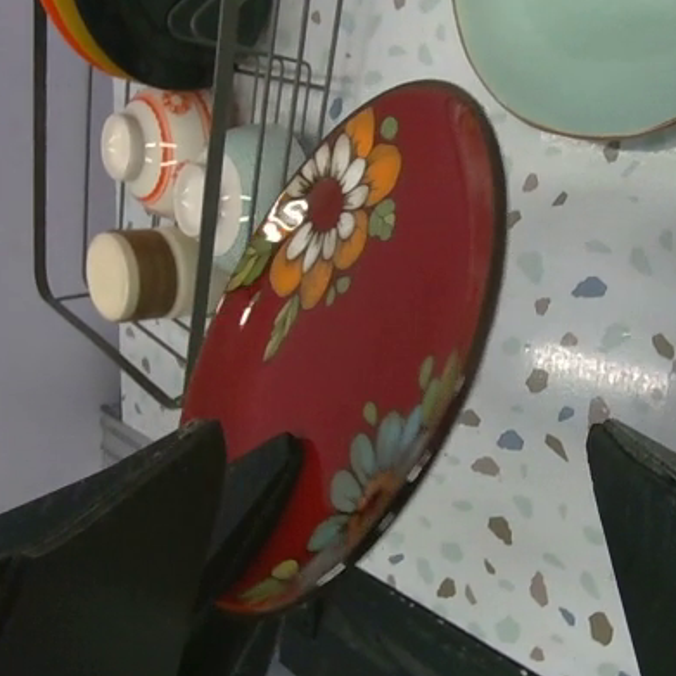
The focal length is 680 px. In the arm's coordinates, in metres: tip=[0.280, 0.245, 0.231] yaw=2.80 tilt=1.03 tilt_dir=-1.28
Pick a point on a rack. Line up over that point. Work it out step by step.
Rack: pixel (294, 97)
Spot straight below the gripper: (403, 431)
Gap right in the image ≈ -0.246 m
Gap up in the image ≈ 0.141 m
Image right, in the arm's axes = (cos(yaw), sin(yaw)) = (cos(2.80), sin(2.80)) = (-0.942, 0.335)
Image up, in the arm's axes = (-sin(yaw), cos(yaw)) = (-0.335, -0.942)
Move = gap right × image right + gap up × image up = -0.246 × (-0.942, 0.335) + 0.141 × (-0.335, -0.942) = (0.184, -0.215) m
Target = tip + move = (0.280, 0.245) + (0.184, -0.215) = (0.464, 0.030) m
Distance to move = √(0.184² + (-0.215)²) = 0.283 m
Lined up before moving (within 0.02 m)? 0.283 ≥ 0.02, so no
